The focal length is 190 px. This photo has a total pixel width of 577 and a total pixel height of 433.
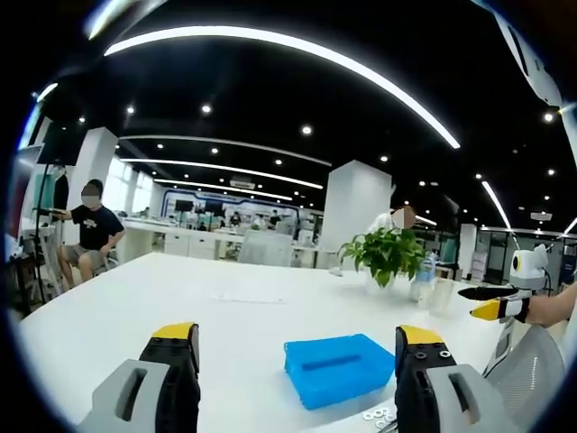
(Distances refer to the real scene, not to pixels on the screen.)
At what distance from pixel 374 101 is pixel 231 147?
3.071 m

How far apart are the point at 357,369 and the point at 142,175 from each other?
6987mm

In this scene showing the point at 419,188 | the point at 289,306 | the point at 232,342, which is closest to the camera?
the point at 232,342

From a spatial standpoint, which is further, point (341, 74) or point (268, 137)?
point (268, 137)

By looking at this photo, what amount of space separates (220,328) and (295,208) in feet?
16.132

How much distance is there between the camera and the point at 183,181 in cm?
484.1

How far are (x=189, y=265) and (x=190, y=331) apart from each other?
89.3 centimetres

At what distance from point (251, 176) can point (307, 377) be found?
509.5cm

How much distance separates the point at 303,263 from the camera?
3.769 metres

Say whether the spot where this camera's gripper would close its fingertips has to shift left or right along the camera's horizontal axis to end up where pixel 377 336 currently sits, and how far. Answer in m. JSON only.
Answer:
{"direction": "right", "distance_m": 0.202}

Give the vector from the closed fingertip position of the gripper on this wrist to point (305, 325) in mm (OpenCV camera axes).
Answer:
(14, 179, 345)

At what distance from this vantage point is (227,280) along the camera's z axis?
2.450 feet

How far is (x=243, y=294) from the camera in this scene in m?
0.618

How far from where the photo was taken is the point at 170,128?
8.553 feet

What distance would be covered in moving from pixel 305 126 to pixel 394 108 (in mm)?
1445

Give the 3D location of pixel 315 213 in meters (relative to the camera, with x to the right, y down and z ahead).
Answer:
(0.475, -0.581, 5.125)

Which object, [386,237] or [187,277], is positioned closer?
[187,277]

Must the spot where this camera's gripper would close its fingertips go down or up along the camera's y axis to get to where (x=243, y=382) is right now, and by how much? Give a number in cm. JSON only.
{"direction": "down", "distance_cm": 16.9}

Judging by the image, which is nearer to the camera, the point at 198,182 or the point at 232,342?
the point at 232,342

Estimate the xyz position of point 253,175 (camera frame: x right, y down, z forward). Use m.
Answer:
(-1.196, -1.587, 4.818)

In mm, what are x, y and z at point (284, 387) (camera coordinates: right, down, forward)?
(-22, 236, 224)

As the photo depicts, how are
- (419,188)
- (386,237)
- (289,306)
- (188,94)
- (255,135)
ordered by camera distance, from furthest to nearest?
(419,188) → (255,135) → (188,94) → (386,237) → (289,306)

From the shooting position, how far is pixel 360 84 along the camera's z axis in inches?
63.25

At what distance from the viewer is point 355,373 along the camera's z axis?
0.263 meters

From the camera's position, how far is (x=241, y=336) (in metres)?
0.355

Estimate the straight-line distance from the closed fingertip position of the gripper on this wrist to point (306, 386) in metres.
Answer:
0.143

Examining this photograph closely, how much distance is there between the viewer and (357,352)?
1.034 feet
